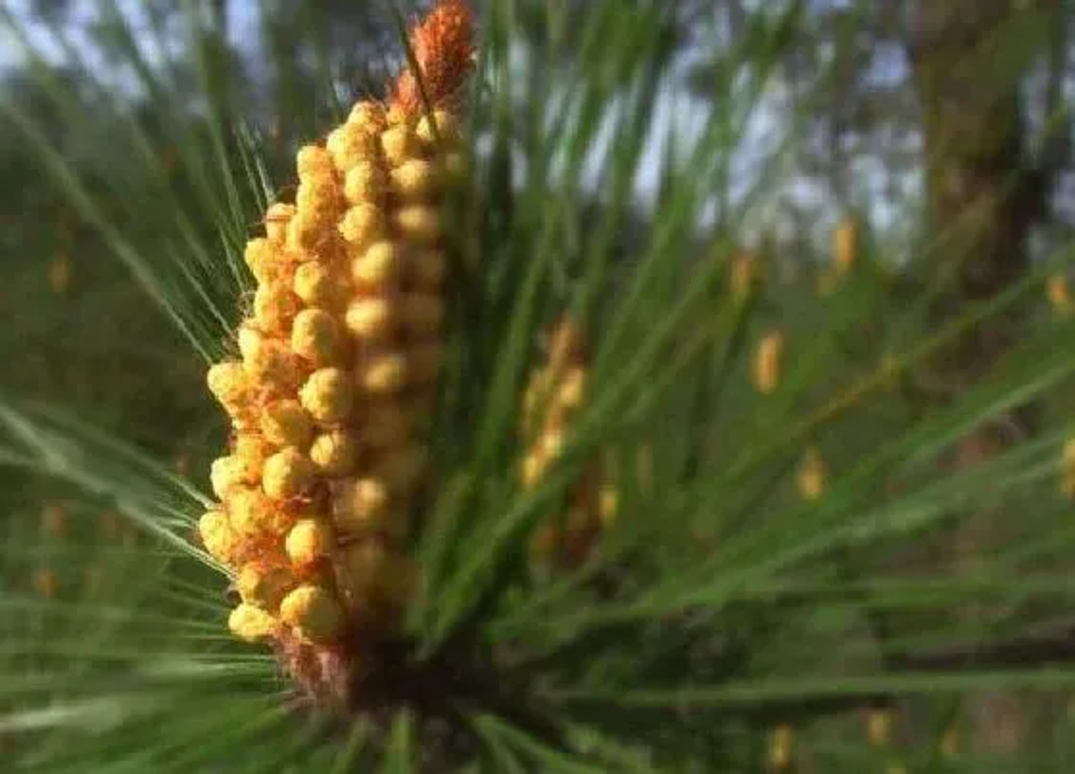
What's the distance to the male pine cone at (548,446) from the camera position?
It's 0.643m away.
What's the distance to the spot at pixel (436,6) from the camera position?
It's 0.444m away.
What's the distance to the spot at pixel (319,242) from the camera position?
It's 0.431m away.
